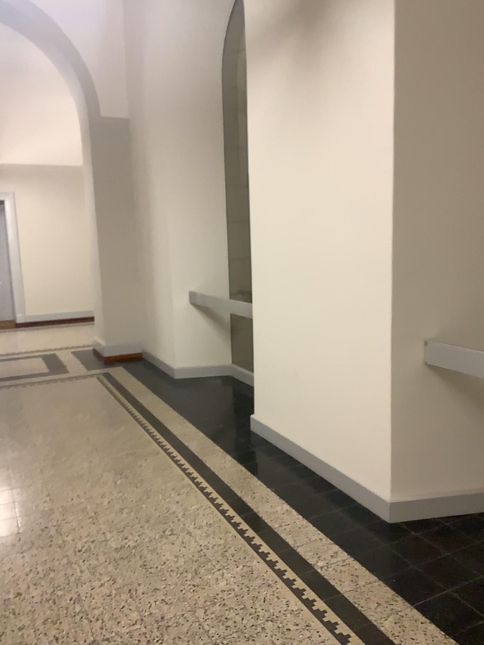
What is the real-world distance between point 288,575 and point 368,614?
1.29 feet

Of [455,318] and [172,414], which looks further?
[172,414]

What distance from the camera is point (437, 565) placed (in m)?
2.51

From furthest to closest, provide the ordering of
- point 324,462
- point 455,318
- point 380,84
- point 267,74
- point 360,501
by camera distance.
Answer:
point 267,74 > point 324,462 > point 360,501 > point 455,318 > point 380,84

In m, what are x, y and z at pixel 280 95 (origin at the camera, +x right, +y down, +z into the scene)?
(0.25, -1.47, 3.54)

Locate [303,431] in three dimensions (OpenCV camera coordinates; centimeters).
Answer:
(41, 73, 366)

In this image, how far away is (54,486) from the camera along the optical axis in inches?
135

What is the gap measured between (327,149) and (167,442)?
2.36 m

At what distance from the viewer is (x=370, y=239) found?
2872mm

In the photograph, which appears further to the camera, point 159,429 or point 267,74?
point 159,429

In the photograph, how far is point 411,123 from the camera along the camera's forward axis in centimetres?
268

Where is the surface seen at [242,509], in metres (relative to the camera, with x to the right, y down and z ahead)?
(0.00, 1.04, 3.08)

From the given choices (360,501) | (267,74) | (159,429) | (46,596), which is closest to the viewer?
(46,596)

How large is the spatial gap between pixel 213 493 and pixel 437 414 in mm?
1364

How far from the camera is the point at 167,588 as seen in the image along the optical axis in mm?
2413

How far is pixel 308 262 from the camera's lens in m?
3.42

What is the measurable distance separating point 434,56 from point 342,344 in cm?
156

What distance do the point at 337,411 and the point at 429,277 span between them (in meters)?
0.99

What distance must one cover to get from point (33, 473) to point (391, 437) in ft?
7.60

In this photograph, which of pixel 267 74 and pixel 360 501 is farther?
pixel 267 74

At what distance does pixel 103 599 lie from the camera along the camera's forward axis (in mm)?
2363

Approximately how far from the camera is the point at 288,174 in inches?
139

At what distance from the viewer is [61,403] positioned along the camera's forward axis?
5.00 m
